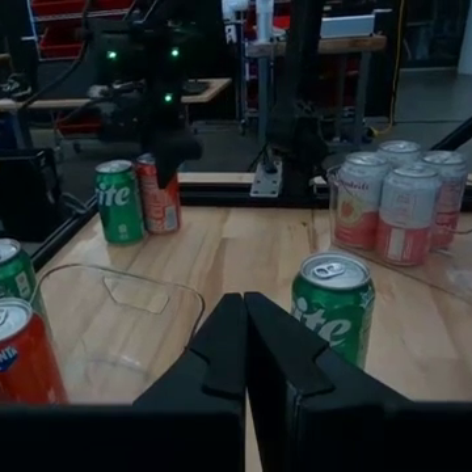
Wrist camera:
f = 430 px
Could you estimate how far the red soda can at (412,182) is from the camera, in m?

0.506m

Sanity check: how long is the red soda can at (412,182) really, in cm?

12.6cm

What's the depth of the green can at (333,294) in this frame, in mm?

320mm

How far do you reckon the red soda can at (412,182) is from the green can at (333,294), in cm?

26.4cm

